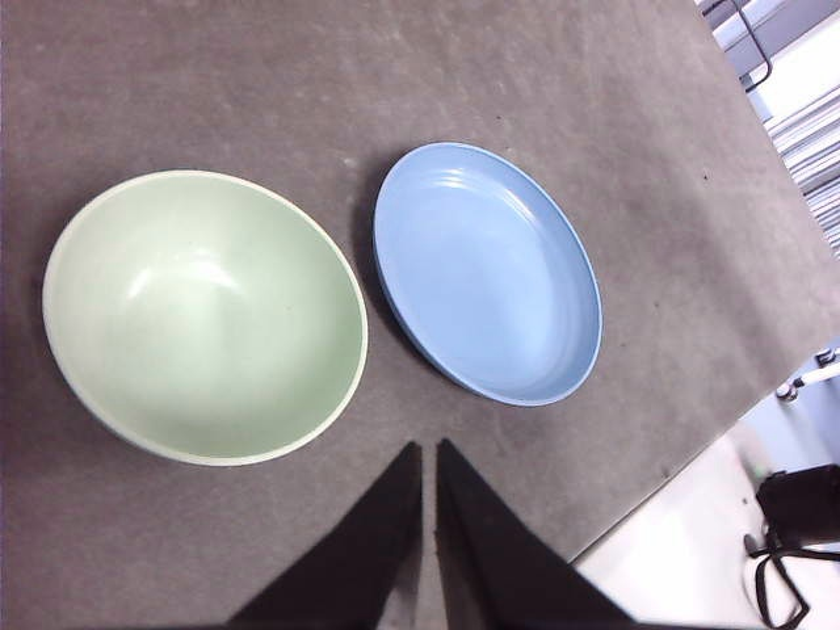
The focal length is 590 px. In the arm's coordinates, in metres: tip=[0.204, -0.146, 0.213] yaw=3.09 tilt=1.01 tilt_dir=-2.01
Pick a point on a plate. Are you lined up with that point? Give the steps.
Plate: pixel (488, 278)
Where the gripper would land if it went straight down: (206, 579)
Error right in the picture ≈ 0.159 m
Error up in the picture ≈ 0.211 m
Picture right, in the arm's axes = (cos(yaw), sin(yaw)) = (cos(3.09), sin(3.09)) = (-0.999, 0.052)
Picture up, in the arm's axes = (-sin(yaw), cos(yaw)) = (-0.052, -0.999)
Move = error right × picture right + error up × picture up = 0.159 × (-0.999, 0.052) + 0.211 × (-0.052, -0.999) = (-0.170, -0.203) m
Goal = tip + move = (0.204, -0.146) + (-0.170, -0.203) = (0.034, -0.349) m
Distance to move = √((-0.170)² + (-0.203)²) = 0.265 m
Lined up (within 0.02 m)? 0.265 ≥ 0.02, so no
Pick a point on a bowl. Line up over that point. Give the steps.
Bowl: pixel (205, 320)
Where the gripper would land if it went straight down: (206, 579)
Error right in the picture ≈ -0.026 m
Error up in the picture ≈ 0.119 m
Picture right, in the arm's axes = (cos(yaw), sin(yaw)) = (cos(3.09), sin(3.09)) = (-0.999, 0.052)
Picture up, in the arm's axes = (-sin(yaw), cos(yaw)) = (-0.052, -0.999)
Move = error right × picture right + error up × picture up = -0.026 × (-0.999, 0.052) + 0.119 × (-0.052, -0.999) = (0.020, -0.120) m
Goal = tip + move = (0.204, -0.146) + (0.020, -0.120) = (0.224, -0.266) m
Distance to move = √(0.020² + (-0.120)²) = 0.122 m
Lined up before the move (within 0.02 m)? 0.122 ≥ 0.02, so no
